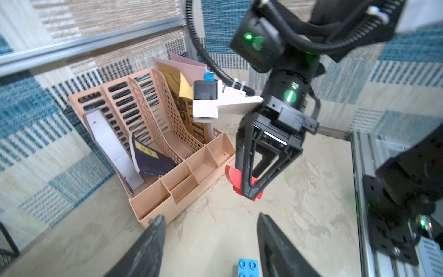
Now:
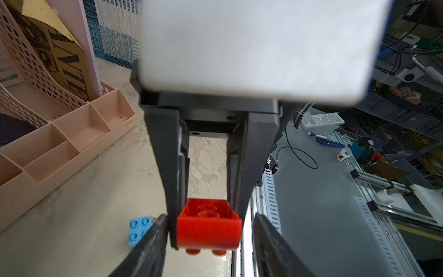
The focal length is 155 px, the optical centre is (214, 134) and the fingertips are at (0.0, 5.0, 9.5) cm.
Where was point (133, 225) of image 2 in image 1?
[242, 265]
